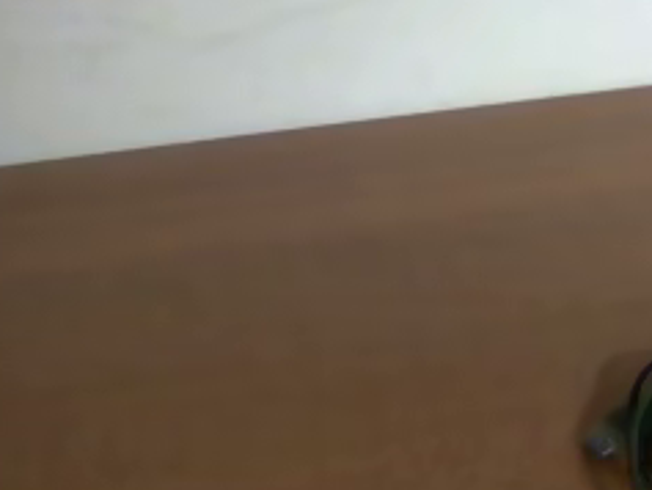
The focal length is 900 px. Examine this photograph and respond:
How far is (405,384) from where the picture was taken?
1.259 feet

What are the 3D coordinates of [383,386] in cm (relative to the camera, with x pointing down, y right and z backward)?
(6.0, 2.5, -38.3)

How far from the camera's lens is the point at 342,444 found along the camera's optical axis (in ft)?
1.167

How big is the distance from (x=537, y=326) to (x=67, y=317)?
0.231 meters

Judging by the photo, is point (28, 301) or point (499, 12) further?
point (499, 12)

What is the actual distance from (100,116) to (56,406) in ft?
0.912

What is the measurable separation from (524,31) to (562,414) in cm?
34.5

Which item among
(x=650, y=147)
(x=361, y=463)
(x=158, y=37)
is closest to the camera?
(x=361, y=463)

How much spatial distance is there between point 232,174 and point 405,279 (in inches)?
6.81

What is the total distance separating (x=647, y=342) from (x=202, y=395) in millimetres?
198

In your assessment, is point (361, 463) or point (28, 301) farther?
point (28, 301)

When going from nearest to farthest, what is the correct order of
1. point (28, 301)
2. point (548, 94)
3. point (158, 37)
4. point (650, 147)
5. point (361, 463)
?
point (361, 463) → point (28, 301) → point (650, 147) → point (158, 37) → point (548, 94)

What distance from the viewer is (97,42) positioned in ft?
1.949

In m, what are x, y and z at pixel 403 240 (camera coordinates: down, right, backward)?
(-0.002, 0.042, -0.488)

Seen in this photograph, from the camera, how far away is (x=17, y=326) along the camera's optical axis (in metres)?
0.450

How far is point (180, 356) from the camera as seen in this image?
417 mm

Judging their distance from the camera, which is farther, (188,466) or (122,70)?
(122,70)

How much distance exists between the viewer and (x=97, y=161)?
616 mm

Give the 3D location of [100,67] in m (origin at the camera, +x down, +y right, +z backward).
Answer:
(-0.119, -0.151, -0.603)

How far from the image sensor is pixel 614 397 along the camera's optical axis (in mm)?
364

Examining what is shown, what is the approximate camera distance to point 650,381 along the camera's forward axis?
0.369 meters

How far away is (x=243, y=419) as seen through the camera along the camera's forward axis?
14.74 inches

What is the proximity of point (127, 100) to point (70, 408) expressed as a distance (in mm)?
283
